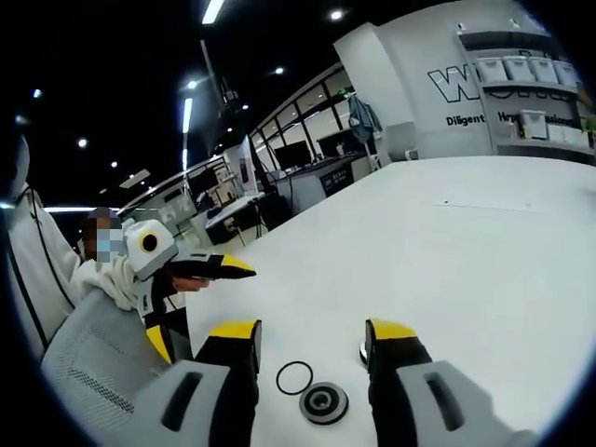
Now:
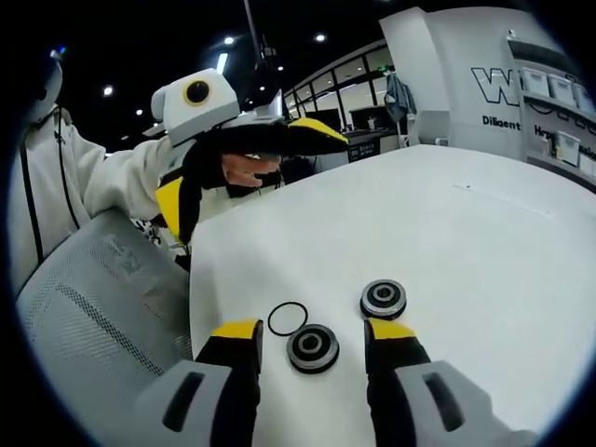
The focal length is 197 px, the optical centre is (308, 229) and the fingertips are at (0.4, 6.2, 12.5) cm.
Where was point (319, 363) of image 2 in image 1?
[331, 416]
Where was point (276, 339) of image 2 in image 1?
[287, 398]
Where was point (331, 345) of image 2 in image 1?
[340, 399]
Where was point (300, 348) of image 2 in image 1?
[312, 406]
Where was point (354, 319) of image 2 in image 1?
[356, 368]
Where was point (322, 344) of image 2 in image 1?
[332, 400]
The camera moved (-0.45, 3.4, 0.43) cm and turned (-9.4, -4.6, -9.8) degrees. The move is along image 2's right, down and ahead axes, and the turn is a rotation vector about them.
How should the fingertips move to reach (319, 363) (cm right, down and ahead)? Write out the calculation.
In image 1: (331, 416)
Lens distortion: too large to triangulate
Depth by eye ~ 12.1 cm
Right of the camera ~ 0.8 cm
Down from the camera ~ 9.9 cm
Offset = (right, down, depth) - fingertips = (0.8, 9.9, 12.1) - (0.4, 6.2, 12.5) = (0.4, 3.7, -0.4) cm
If I closed now, would that point be between the fingertips? no
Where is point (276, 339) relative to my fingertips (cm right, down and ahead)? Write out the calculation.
In image 1: (287, 398)
Lens distortion: too large to triangulate
Depth by eye ~ 16.6 cm
Right of the camera ~ -3.1 cm
Down from the camera ~ 10.6 cm
Offset = (right, down, depth) - fingertips = (-3.1, 10.6, 16.6) - (0.4, 6.2, 12.5) = (-3.5, 4.4, 4.1) cm
If I closed now, would that point be between the fingertips? no
